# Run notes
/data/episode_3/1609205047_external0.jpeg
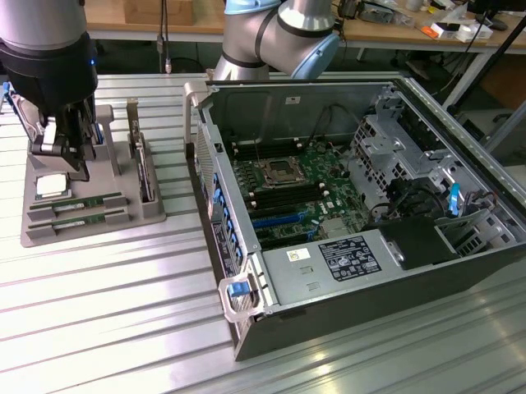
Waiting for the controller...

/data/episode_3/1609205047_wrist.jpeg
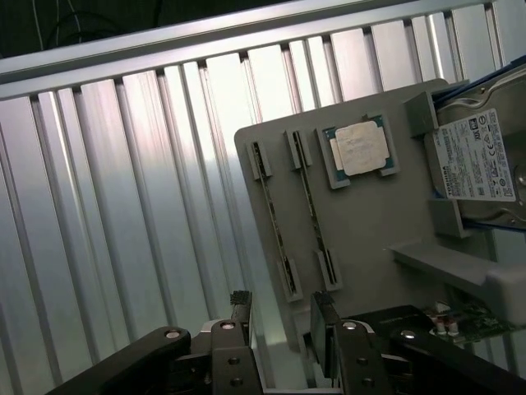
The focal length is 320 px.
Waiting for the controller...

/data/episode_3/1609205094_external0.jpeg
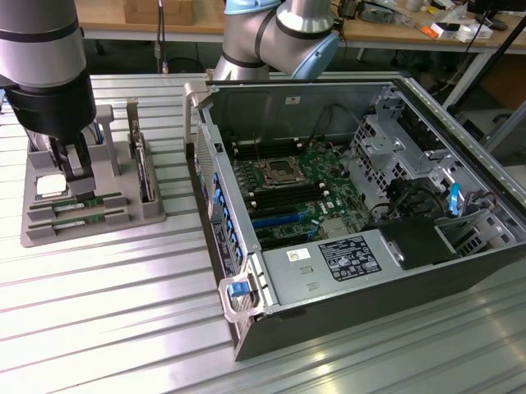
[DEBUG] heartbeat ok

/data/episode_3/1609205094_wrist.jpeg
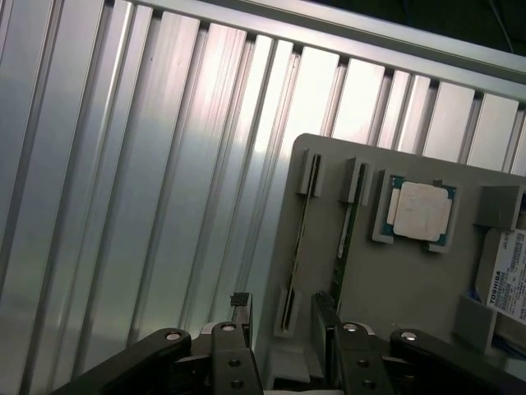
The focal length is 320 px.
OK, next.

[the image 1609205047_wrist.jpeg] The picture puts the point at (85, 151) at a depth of 30.3 cm.
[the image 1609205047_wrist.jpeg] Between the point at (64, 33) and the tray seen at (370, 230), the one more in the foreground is the tray seen at (370, 230).
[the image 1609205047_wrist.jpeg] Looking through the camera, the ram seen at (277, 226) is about 29.6 cm away.
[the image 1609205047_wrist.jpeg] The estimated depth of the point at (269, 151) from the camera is 29.7 cm.
